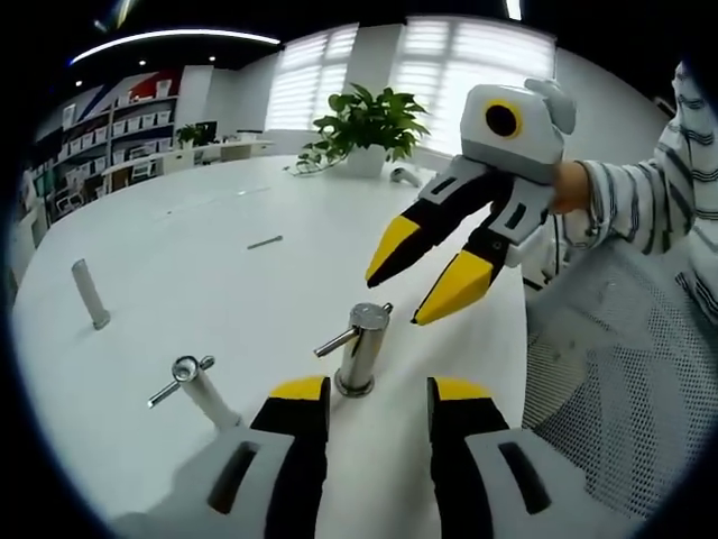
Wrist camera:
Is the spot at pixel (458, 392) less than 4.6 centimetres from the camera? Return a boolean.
False
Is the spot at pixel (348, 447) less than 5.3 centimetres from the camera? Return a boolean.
False
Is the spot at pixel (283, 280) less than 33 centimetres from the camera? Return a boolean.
True
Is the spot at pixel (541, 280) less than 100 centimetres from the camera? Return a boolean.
False
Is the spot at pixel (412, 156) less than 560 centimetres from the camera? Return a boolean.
True
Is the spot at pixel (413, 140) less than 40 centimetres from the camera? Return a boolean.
False
